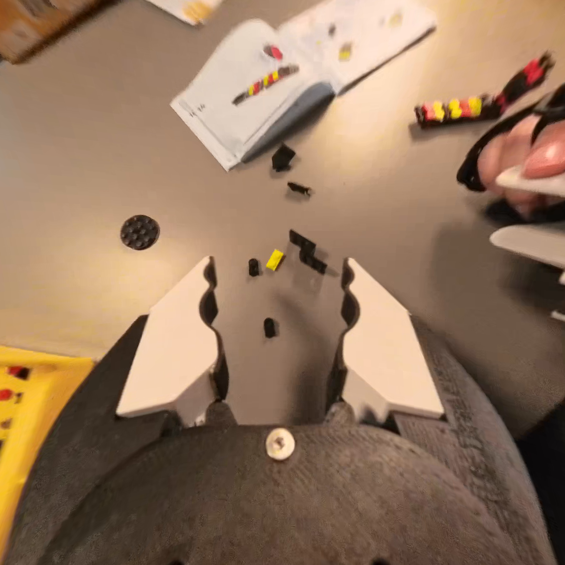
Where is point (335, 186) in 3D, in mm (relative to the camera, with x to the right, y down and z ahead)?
(47, -86, 212)

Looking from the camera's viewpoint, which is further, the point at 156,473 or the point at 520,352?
the point at 520,352

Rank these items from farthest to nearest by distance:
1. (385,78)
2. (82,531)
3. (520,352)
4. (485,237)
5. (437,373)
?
(385,78)
(485,237)
(520,352)
(437,373)
(82,531)

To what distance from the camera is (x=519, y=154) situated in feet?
0.432

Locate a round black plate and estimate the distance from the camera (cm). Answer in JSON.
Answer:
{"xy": [140, 232], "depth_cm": 20.9}

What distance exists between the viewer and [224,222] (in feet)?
0.690

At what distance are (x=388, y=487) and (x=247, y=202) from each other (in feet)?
0.685

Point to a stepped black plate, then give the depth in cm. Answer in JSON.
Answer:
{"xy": [307, 252], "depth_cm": 18.3}

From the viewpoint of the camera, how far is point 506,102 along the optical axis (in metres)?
0.205

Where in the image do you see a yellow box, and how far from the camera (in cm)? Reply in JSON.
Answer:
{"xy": [33, 413], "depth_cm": 13.3}

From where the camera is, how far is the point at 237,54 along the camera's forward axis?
223mm

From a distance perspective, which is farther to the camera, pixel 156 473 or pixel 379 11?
pixel 379 11

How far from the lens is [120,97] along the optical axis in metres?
0.248

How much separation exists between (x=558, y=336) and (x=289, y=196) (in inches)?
9.12

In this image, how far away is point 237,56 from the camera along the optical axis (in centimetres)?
22.3

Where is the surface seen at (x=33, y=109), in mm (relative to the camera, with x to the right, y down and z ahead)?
(-263, -183, 250)

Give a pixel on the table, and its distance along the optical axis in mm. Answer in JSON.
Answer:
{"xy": [76, 183], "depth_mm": 227}

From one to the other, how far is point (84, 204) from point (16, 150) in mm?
105

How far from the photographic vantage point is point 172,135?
23.4 centimetres

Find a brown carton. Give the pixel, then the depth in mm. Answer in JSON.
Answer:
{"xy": [33, 27], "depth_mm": 255}

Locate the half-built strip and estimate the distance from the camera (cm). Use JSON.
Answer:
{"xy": [458, 111], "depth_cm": 21.0}

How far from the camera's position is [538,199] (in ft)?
0.439

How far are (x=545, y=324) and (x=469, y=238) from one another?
0.269 feet
